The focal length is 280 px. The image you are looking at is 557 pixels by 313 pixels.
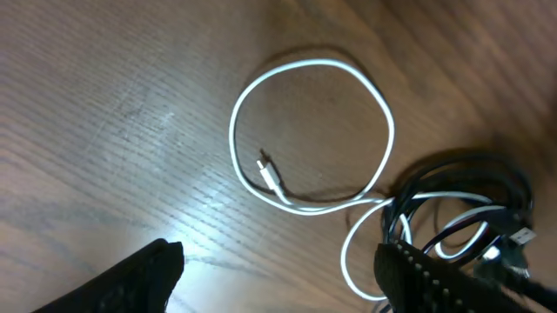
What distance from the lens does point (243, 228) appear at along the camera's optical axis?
8.59 inches

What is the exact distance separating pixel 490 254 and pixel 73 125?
32.9 cm

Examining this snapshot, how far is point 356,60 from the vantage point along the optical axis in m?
0.181

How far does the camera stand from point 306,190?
211 mm

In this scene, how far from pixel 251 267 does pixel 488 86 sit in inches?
8.74

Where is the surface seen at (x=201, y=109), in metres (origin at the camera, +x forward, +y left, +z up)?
(0.184, 0.051, 0.031)

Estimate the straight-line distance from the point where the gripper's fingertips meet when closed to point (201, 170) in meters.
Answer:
0.119

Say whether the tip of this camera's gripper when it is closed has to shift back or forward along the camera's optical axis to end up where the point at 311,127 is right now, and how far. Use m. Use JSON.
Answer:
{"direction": "forward", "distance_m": 0.099}

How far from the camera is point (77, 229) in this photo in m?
0.207

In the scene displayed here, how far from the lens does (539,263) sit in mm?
258

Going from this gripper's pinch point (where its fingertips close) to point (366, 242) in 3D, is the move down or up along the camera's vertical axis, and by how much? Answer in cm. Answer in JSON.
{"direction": "down", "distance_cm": 3.7}

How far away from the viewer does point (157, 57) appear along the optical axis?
0.171 metres

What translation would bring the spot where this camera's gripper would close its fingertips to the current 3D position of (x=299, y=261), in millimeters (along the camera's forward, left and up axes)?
(139, -17, -53)

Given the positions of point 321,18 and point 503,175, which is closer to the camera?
point 321,18

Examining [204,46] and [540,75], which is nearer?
[204,46]

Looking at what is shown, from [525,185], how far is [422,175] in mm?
90

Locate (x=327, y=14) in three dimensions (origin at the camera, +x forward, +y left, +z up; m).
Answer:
(0.170, -0.029, 0.086)

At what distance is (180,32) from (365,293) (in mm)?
255

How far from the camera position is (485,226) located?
0.232m

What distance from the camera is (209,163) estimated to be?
0.197 m

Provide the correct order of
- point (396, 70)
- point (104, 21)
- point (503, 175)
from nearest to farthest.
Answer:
1. point (104, 21)
2. point (396, 70)
3. point (503, 175)

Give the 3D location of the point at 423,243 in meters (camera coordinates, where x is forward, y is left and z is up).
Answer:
(0.238, -0.121, -0.074)

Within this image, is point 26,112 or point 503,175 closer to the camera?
point 26,112

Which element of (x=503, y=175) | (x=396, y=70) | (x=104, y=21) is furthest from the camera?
(x=503, y=175)

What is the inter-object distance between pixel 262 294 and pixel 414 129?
183mm

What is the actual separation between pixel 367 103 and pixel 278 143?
0.066 m

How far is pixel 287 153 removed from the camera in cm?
20.0
